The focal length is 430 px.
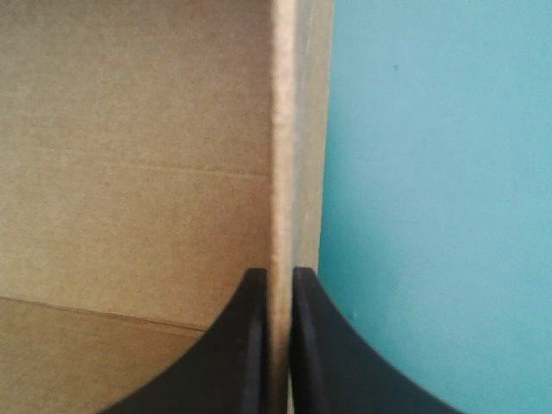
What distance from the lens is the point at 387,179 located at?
29.1cm

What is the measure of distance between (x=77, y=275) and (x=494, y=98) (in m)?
0.269

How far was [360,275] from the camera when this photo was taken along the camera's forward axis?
0.953 ft

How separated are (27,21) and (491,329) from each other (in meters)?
0.306

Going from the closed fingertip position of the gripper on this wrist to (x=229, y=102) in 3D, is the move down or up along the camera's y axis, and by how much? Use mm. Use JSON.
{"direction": "up", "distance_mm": 68}

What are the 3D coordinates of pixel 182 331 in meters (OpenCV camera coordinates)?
(-0.043, 0.068, 0.201)

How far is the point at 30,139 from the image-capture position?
0.188 m

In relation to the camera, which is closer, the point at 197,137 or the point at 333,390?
the point at 333,390

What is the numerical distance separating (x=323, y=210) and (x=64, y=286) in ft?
0.544

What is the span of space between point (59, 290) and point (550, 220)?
0.945 feet

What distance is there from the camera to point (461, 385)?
0.277 m

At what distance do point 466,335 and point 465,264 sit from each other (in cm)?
4.5

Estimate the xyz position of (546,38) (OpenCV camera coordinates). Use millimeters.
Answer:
(177, -97, 280)

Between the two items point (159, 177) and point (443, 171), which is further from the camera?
point (443, 171)

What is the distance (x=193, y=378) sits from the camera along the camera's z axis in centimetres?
6.8

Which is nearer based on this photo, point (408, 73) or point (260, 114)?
point (260, 114)

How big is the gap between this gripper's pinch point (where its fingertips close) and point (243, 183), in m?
0.074

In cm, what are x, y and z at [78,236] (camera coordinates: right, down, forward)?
(-8.8, 2.2, 19.3)

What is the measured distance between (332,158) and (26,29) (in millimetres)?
191

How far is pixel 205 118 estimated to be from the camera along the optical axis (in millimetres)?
181

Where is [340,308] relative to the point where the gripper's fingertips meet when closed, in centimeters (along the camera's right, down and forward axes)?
(4.3, 5.1, 16.9)

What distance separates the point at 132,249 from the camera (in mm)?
193

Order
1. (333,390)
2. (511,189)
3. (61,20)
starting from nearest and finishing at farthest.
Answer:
(333,390) → (61,20) → (511,189)

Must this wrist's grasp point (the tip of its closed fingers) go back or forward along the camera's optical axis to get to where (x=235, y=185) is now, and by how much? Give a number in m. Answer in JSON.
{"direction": "forward", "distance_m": 0.064}

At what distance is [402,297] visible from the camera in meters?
0.286

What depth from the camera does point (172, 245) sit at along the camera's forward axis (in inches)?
7.60

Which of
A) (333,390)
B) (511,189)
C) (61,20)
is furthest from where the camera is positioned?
(511,189)
